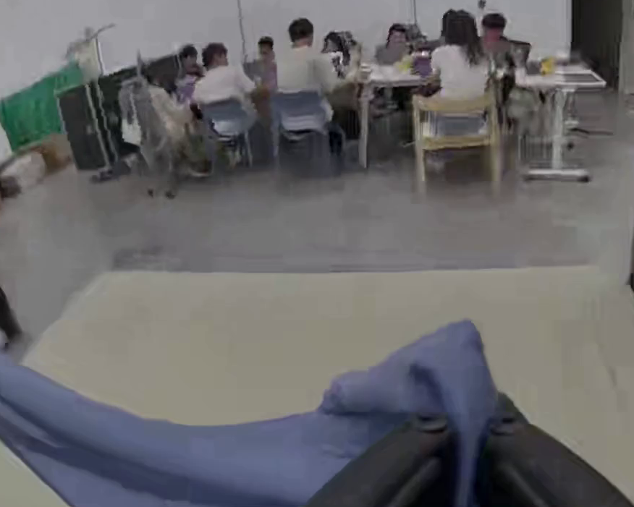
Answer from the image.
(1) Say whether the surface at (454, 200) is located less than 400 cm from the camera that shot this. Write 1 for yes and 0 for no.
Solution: 1
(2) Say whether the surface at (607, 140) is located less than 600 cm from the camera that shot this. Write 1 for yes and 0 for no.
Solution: 1
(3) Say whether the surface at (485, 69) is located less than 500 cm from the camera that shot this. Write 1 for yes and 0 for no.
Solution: 1
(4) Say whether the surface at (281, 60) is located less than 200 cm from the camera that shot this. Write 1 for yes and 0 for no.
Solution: 0
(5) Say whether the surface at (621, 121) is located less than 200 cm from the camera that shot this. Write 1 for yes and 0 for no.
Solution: 0
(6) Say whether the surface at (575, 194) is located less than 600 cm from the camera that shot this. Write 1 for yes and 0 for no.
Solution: 1
